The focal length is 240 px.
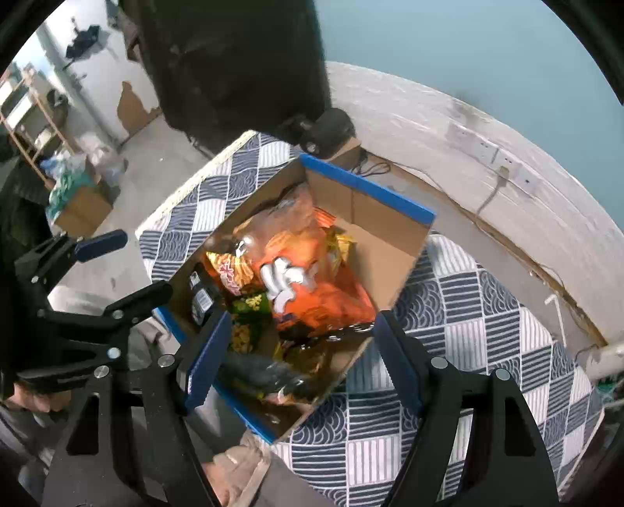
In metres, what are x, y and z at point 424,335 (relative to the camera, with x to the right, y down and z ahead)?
(0.162, 0.110, 0.275)

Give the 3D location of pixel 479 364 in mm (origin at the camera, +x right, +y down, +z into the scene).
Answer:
(257, 161, 248)

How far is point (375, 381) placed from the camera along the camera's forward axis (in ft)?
0.85

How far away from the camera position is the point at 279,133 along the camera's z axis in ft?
2.65

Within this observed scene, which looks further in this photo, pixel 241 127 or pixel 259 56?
pixel 241 127

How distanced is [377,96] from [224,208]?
0.65 meters

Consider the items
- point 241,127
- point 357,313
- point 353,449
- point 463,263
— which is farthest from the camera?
point 241,127

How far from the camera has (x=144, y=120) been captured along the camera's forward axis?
1801mm

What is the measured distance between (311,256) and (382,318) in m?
0.10

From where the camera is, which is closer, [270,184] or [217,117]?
[270,184]

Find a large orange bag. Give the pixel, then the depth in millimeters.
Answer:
[308, 281], 185 millimeters

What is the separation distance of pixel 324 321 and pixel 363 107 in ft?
2.81

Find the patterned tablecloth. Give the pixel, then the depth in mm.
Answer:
(488, 332), 261 mm

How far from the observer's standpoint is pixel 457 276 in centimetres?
30.0

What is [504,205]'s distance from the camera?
576 mm

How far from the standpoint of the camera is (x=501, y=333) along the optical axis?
252mm

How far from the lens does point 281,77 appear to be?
63.8 centimetres

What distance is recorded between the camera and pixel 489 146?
49.4cm

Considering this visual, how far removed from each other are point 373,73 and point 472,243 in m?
0.68

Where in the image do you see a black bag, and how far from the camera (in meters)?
(201, 298), 0.253 meters
